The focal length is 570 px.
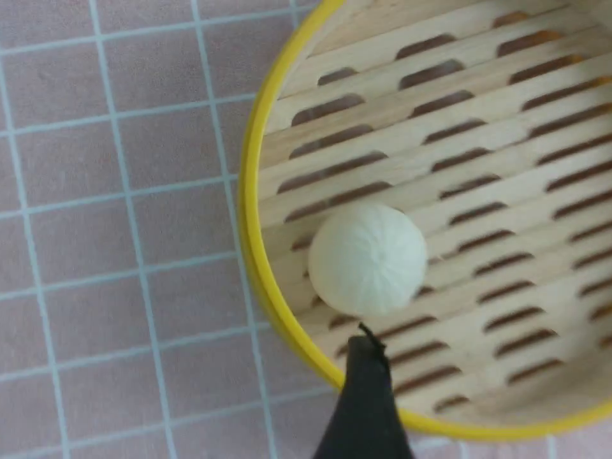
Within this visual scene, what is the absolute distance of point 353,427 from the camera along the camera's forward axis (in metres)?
0.09

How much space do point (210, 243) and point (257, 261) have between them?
0.07 m

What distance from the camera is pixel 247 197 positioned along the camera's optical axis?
21.8 centimetres

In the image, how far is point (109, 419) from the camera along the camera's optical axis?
269 millimetres

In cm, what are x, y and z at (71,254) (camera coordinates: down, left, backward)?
(1.2, 11.1, -27.1)

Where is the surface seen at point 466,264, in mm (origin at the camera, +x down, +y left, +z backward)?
(15, -71, -257)

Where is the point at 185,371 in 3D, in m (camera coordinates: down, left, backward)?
(0.068, 0.058, -0.275)

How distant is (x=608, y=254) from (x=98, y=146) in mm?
245

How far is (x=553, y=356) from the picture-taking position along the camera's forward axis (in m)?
0.26

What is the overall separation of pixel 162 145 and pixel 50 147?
5.2 centimetres

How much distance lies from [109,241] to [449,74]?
17.6cm

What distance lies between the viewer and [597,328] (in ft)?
0.86

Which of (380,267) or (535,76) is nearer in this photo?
(380,267)

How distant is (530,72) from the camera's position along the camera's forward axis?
27.0 cm

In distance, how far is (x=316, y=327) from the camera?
0.24 m

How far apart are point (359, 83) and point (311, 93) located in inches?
0.89

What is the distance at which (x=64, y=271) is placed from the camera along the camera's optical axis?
0.27 m

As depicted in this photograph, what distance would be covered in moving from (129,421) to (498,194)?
0.20 meters

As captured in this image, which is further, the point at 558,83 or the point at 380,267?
the point at 558,83

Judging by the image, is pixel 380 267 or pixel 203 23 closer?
pixel 380 267

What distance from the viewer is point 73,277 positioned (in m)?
0.27
